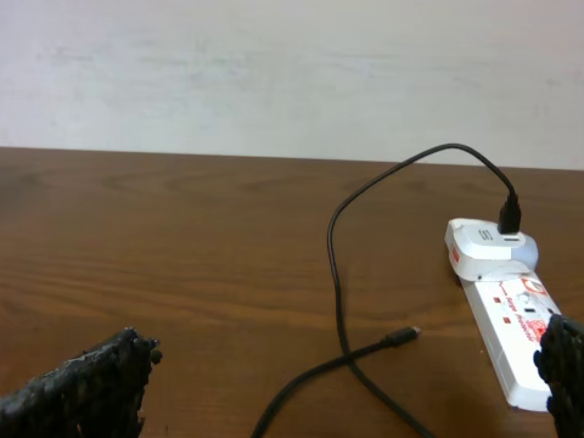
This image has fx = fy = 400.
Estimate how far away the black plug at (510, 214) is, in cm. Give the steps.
Physical size ≈ 3.5 cm
Edges: (507, 233), (514, 194)
Size in the image = √((514 − 507)² + (233 − 194)²) = 40 px
Depth = focal length × physical size / size in the image = 400 × 3.5 / 40 = 35.0 cm
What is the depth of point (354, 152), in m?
0.607
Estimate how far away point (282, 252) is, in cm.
40.2
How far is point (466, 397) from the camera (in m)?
0.265
